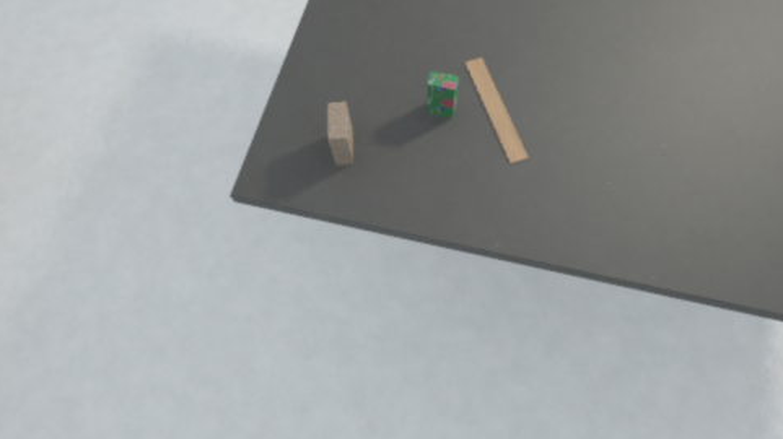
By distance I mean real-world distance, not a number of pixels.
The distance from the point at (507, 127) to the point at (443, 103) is 120 mm.
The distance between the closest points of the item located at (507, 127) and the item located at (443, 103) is 48 mm.
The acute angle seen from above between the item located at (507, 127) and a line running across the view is 73 degrees.
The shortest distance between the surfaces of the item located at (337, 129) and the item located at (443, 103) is 136 mm.
